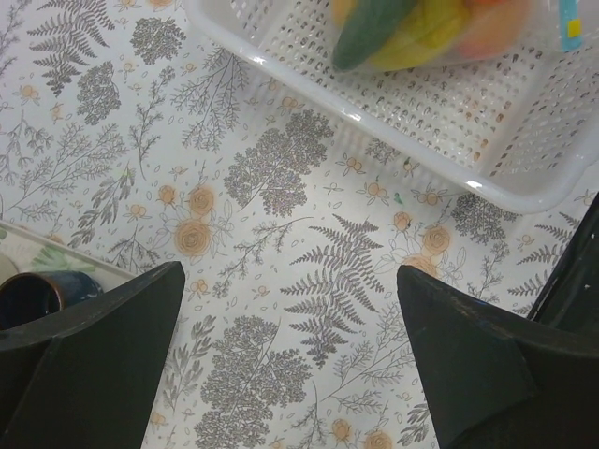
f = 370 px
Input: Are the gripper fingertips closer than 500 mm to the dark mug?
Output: yes
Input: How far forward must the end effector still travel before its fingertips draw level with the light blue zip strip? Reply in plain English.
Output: 289 mm in the pointing direction.
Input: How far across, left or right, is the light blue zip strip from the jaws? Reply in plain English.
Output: 258 mm to the right, roughly.
